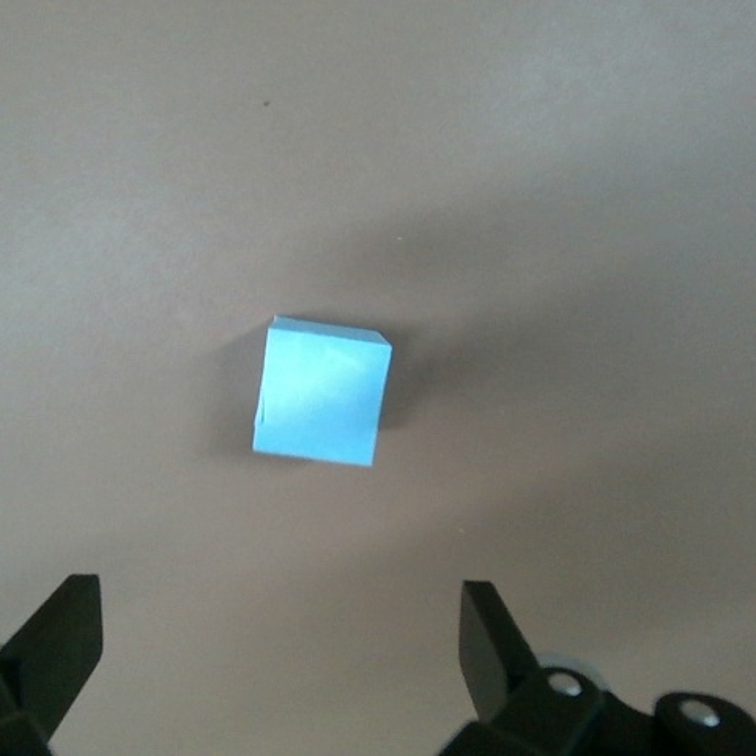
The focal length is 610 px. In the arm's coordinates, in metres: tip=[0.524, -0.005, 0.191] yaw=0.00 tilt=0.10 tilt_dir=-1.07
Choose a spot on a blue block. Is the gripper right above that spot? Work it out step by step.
Blue block: pixel (323, 370)
Spot straight below the gripper: (286, 433)
Offset right in the picture: about 0.019 m
Offset up in the picture: about 0.045 m
Picture right, in the arm's axes = (cos(yaw), sin(yaw)) = (cos(0.00), sin(0.00)) = (1.000, 0.000)
Picture up, in the arm's axes = (-sin(yaw), cos(yaw)) = (0.000, 1.000)
Move = offset right * picture right + offset up * picture up = 0.019 * (1.000, 0.000) + 0.045 * (0.000, 1.000) = (0.019, 0.045) m
Target = tip + move = (0.524, -0.005) + (0.019, 0.045) = (0.543, 0.040) m
Length of the move = sqrt(0.019^2 + 0.045^2) = 0.049 m
Lined up (within 0.02 m)? 0.049 >= 0.02, so no
